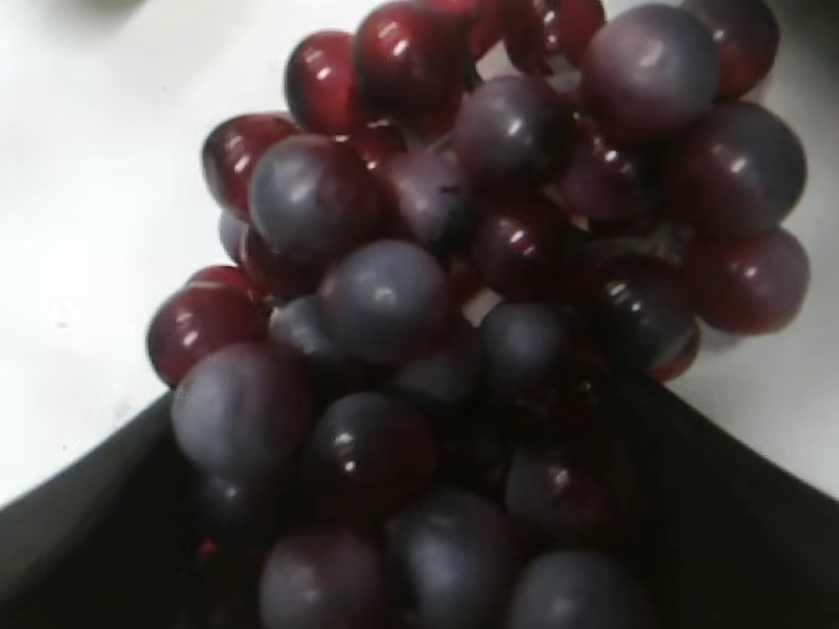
Prompt: If the gripper had to move its fingertip point to the grape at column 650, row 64, what x, y, z displacement in metres along the camera axes (x right, y down, z forward) would that be?
Response: [0.030, -0.054, -0.038]

